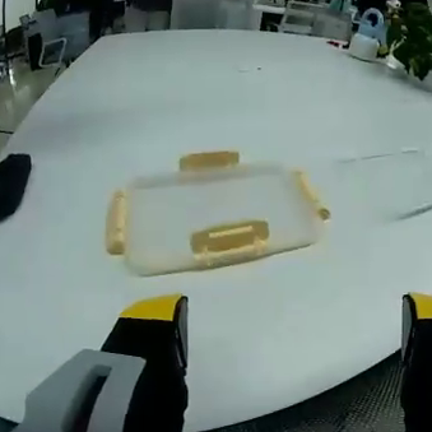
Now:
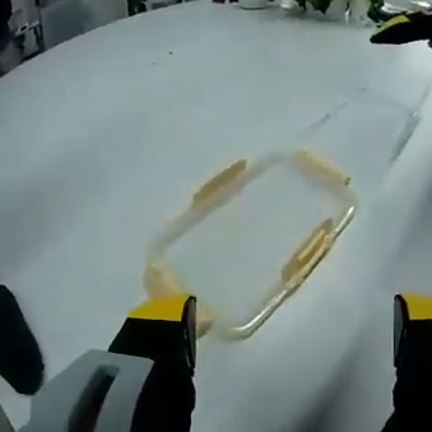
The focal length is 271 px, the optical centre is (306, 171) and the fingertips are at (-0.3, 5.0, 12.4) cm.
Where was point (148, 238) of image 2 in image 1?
[134, 176]
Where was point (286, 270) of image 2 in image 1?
[193, 239]
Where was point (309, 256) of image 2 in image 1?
[226, 243]
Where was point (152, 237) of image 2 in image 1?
[137, 177]
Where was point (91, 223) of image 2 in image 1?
[109, 150]
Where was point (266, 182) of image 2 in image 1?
[252, 183]
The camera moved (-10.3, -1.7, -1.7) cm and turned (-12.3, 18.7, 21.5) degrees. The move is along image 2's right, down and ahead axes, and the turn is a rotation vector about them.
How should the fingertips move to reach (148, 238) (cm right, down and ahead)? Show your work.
In image 1: (134, 176)
Lens distortion: too large to triangulate
Estimated depth ≈ 19.7 cm
Right of the camera ≈ -13.4 cm
Down from the camera ≈ 5.7 cm
Offset = (right, down, depth) - fingertips = (-13.4, 5.7, 19.7) - (-0.3, 5.0, 12.4) = (-13.1, 0.7, 7.3) cm
If I closed now, would that point be between the fingertips? no
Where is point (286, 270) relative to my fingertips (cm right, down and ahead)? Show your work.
In image 1: (193, 239)
Lens distortion: large, but it mostly cancels out here
Corrected for the turn = (193, 239) rotated by (12.3, -18.7, -21.5) degrees = (110, 247)
Parallax in x = 110 - 286 = -176 px
Pixels from centre = 110 - 306 = -196 px
Depth = (focal length * move right - pixels from centre * move ahead) / parallax = (271 * (-10.3) - (-196) * (-1.7)) / (-176) = (-2791.3 - 333.2) / (-176) = -3124.5 / (-176) = 17.8 cm
Right of the camera ≈ -1.4 cm
Down from the camera ≈ 6.8 cm
Offset = (right, down, depth) - fingertips = (-1.4, 6.8, 17.8) - (-0.3, 5.0, 12.4) = (-1.1, 1.8, 5.4) cm
If I closed now, would that point be between the fingertips? no
